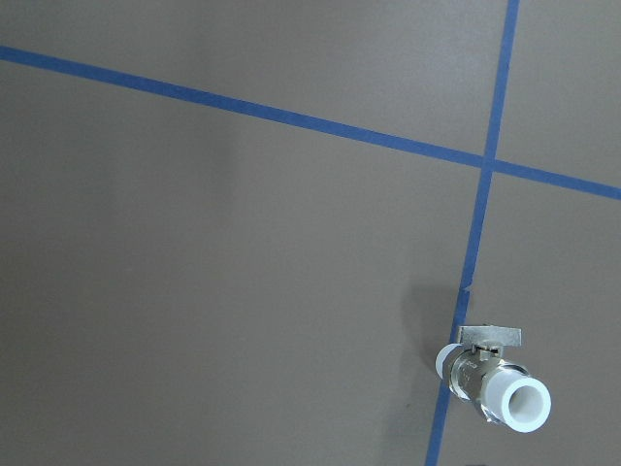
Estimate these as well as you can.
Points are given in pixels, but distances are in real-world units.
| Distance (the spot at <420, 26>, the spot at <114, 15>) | 23.7 centimetres |
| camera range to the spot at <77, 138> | 33.1 centimetres |
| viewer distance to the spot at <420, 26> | 36.6 centimetres |
